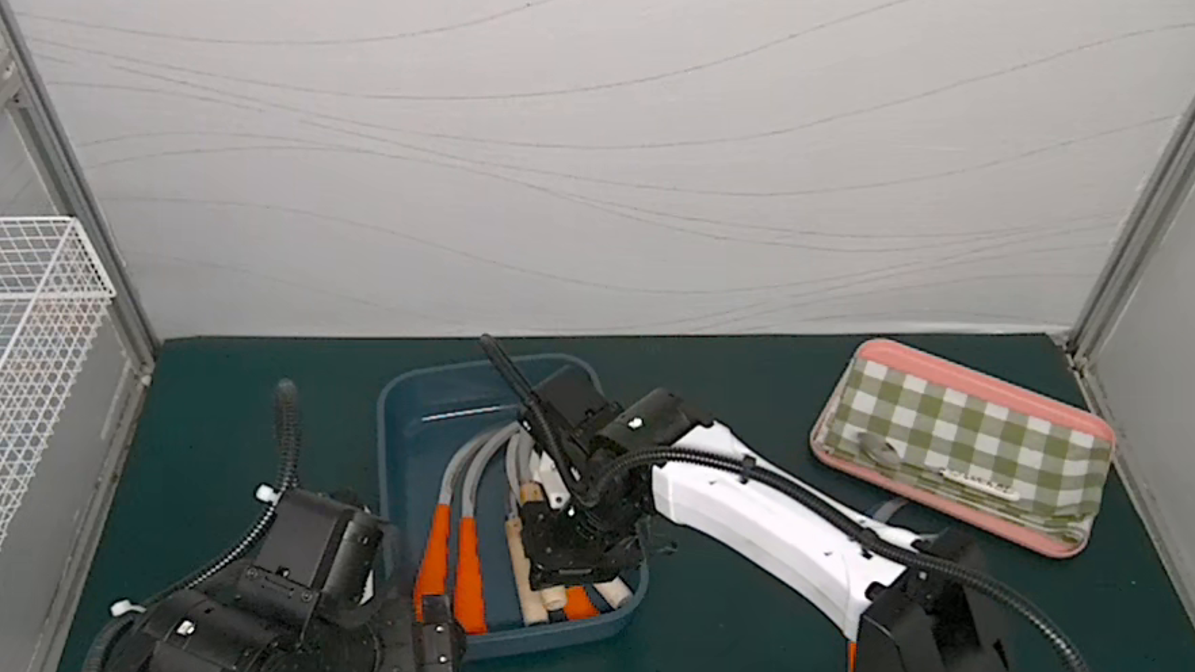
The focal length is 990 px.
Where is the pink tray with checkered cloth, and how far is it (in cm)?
(970, 445), 113.5 cm
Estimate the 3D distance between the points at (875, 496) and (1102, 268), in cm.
41.5
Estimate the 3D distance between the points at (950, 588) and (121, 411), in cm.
102.3
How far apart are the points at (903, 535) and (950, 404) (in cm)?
60.3
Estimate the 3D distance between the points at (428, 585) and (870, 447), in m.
0.510
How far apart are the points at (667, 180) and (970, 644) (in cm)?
66.7
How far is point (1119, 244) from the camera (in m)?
1.159
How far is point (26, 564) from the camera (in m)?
1.080
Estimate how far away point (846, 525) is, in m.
0.610
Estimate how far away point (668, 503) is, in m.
0.687
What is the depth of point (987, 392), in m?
1.189
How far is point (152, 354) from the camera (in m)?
1.237
